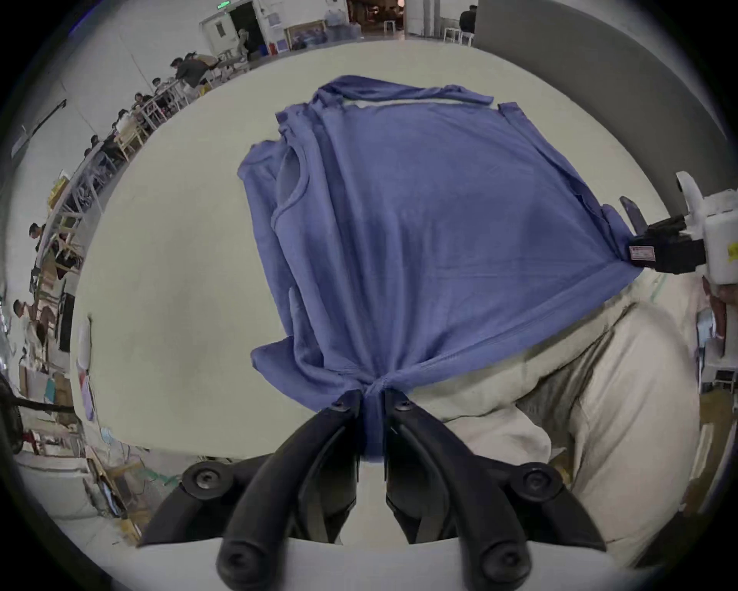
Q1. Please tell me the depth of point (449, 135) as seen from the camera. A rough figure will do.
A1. approx. 24 cm

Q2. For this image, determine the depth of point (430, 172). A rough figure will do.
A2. approx. 22 cm

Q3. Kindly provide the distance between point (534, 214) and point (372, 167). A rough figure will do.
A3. approx. 21 cm

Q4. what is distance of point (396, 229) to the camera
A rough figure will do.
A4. approx. 22 cm

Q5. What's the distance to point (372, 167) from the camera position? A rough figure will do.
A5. approx. 23 cm

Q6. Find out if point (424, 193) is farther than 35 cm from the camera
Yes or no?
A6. no

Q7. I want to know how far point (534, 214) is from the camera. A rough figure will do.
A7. approx. 20 cm

